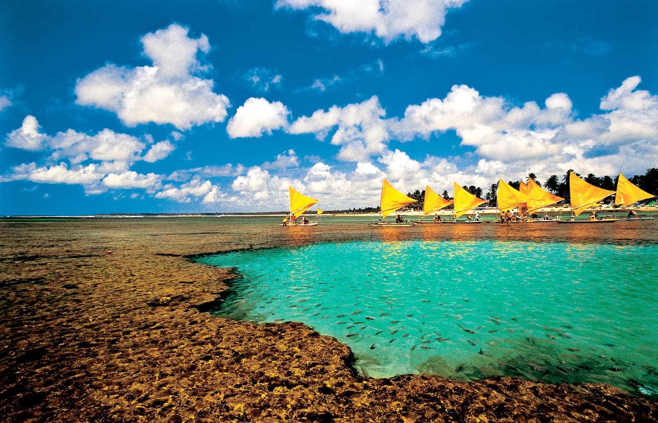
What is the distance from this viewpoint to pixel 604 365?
20.0 ft

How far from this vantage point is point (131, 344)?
22.4ft

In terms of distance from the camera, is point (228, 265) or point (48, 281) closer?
point (48, 281)

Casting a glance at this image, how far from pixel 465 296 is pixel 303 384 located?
8.77 m

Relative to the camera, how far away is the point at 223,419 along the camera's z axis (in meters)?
4.20

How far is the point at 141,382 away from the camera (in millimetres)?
5137

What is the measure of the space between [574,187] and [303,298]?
66282mm

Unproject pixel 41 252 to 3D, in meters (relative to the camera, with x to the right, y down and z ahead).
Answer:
(-24.54, 3.53, 24.45)

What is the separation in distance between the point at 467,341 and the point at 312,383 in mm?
4508

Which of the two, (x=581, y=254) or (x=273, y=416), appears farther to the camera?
(x=581, y=254)

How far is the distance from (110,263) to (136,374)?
1717cm

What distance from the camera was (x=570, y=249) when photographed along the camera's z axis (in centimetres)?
2362

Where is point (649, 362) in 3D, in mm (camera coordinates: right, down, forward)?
(6999, 3293, 6258)

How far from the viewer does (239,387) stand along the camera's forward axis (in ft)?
16.5

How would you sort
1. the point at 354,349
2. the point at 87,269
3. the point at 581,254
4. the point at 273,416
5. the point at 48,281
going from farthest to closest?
the point at 581,254 → the point at 87,269 → the point at 48,281 → the point at 354,349 → the point at 273,416

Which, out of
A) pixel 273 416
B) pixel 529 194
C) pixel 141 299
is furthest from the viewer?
pixel 529 194

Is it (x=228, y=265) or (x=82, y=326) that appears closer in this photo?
(x=82, y=326)

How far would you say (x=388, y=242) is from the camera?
1271 inches

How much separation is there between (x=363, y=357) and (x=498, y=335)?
399 centimetres

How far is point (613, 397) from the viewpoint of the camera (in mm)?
4832

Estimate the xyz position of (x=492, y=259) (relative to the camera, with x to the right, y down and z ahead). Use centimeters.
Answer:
(1127, 334, 1978)

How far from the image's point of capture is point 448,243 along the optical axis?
30578 millimetres

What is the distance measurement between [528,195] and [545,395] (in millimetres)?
74501
